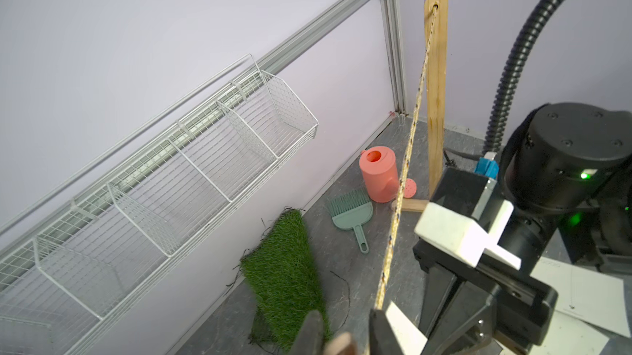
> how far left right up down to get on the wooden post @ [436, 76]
Right by 139 millimetres and up by 60 millimetres
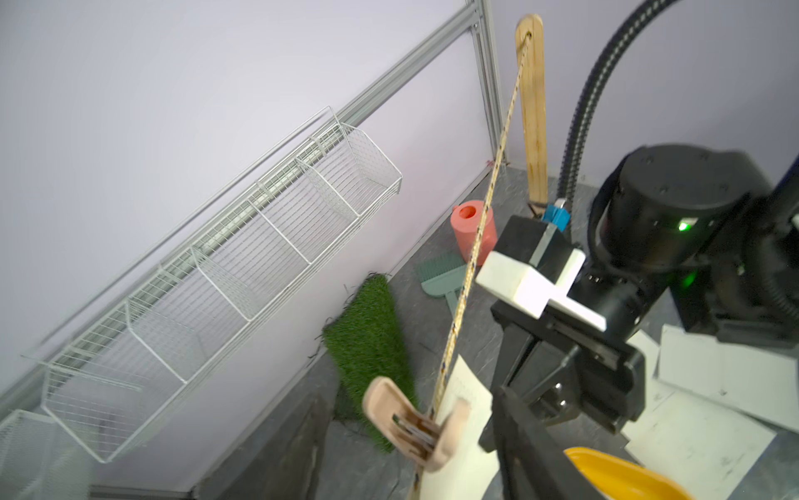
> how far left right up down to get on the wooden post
Right by 131 millimetres and up by 146 millimetres
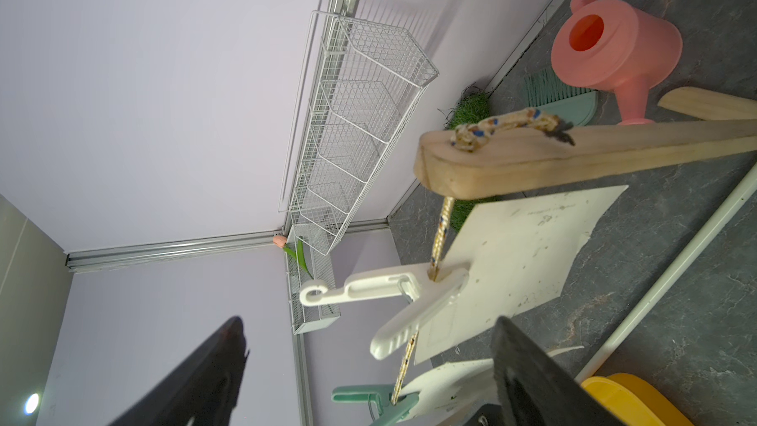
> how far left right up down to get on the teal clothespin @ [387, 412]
Right by 13 millimetres and down by 128 millimetres
